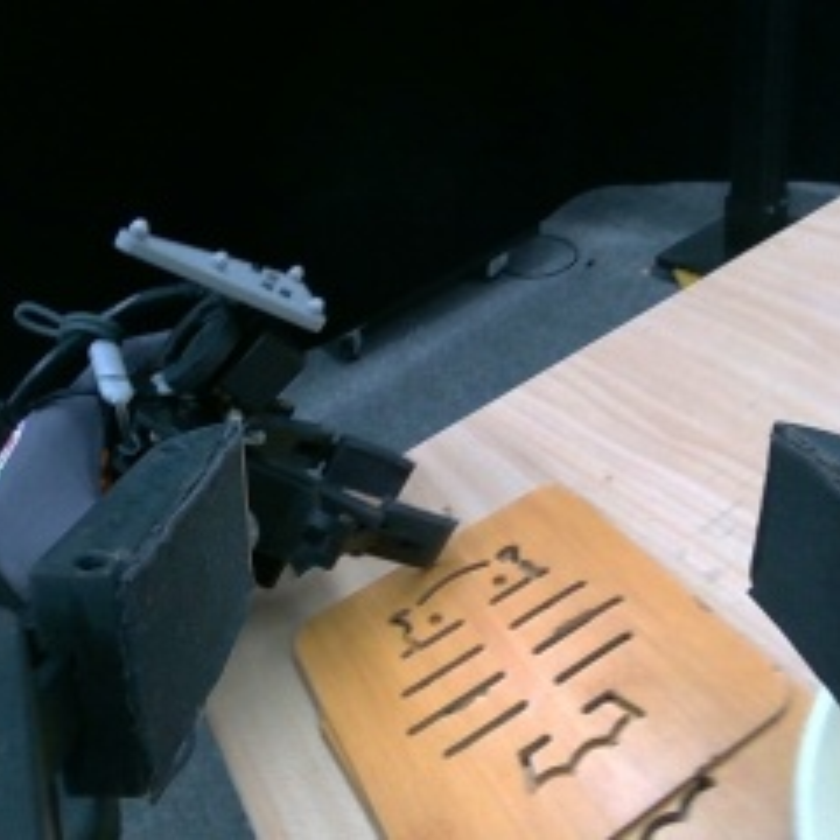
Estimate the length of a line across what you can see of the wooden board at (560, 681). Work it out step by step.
True size ~ 14.1 cm
Opposite edges: (363, 796), (697, 603)
Size in pixels = sqrt((697 - 363)**2 + (796 - 603)**2) = 386 px
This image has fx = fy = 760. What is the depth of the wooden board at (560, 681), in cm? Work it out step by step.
Distance = focal length * true size / size in pixels = 760 * 14.1 / 386 = 27.8 cm
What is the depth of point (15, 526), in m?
0.248
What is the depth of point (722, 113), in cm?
153.2
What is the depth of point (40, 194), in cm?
112.1
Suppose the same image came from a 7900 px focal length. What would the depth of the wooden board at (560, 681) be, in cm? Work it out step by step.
Distance = focal length * true size / size in pixels = 7900 * 14.1 / 386 = 288.6 cm
